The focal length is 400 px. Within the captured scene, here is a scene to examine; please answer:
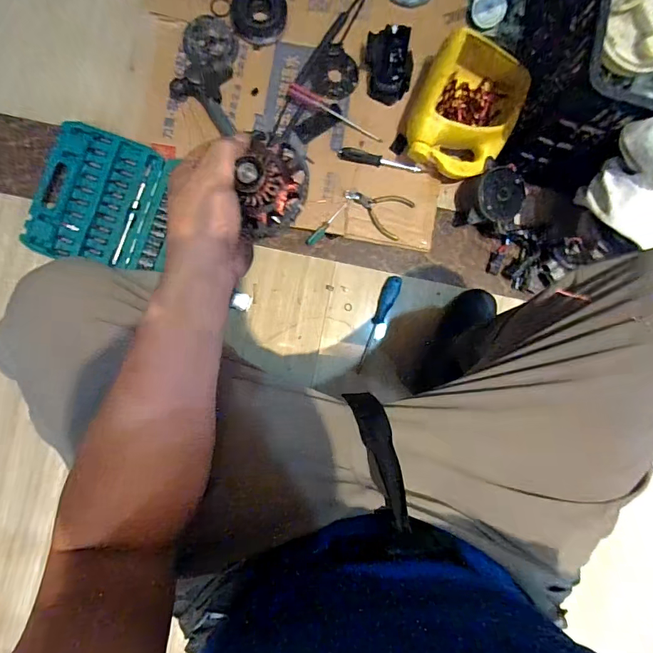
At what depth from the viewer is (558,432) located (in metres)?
0.377

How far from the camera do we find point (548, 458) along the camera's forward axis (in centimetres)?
38.2

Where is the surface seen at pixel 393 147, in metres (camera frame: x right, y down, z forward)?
(0.132, -0.350, 0.795)

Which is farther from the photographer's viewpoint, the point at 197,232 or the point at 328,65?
the point at 328,65

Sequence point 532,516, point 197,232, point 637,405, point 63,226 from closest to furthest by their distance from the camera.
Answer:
point 197,232 → point 637,405 → point 532,516 → point 63,226

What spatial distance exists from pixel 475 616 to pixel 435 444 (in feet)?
0.470

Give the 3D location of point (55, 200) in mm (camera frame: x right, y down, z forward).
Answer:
(-510, -236, 760)

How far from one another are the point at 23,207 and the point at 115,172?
0.197 m

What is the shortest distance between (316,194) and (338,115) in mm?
154

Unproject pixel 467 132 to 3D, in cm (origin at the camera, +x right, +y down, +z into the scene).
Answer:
(25.0, -34.5, 71.9)

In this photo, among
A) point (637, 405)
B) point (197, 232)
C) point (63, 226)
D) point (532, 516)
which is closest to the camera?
point (197, 232)

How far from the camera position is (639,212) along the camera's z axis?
24.53 inches

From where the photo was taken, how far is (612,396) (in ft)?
1.143

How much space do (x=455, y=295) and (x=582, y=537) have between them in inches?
19.12

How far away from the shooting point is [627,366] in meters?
0.340

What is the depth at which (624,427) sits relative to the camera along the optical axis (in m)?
0.347

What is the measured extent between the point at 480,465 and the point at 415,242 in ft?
1.637

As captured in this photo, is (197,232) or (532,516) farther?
(532,516)

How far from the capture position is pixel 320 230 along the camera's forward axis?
785 mm

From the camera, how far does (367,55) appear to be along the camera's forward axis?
2.584ft

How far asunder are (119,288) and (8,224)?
59.7cm

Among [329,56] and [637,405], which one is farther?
[329,56]

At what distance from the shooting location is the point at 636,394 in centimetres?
33.8
